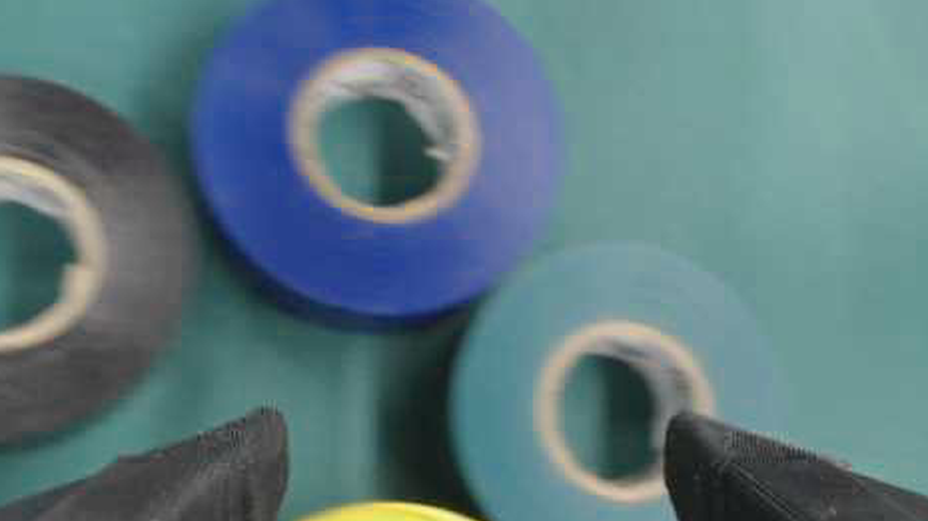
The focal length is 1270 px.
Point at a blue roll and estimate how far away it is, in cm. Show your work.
Location: (396, 34)
Endpoints: (247, 13), (504, 270)
Apparent span = sqrt((504 - 247)^2 + (270 - 13)^2) = 363 px
Physical span: about 7.3 cm
Distance = focal length * physical span / apparent span = 1270 * 7.3 / 363 = 25.5 cm
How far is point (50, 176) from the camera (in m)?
0.24
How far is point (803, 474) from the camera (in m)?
0.13
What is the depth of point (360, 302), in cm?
24.9
